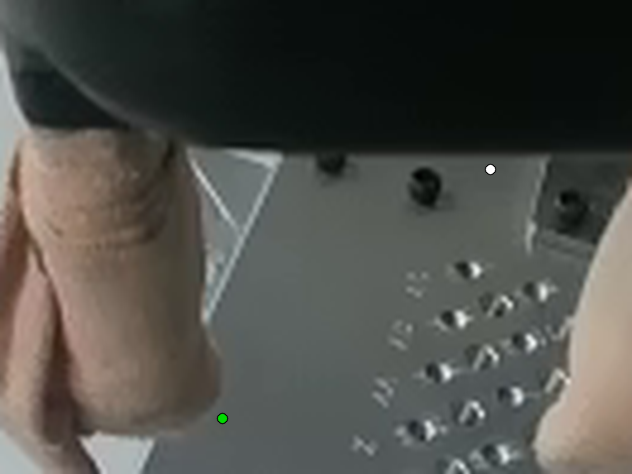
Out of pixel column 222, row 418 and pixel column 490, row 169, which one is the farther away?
It would be pixel column 490, row 169.
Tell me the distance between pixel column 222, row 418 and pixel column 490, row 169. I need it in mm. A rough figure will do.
Just about 128 millimetres.
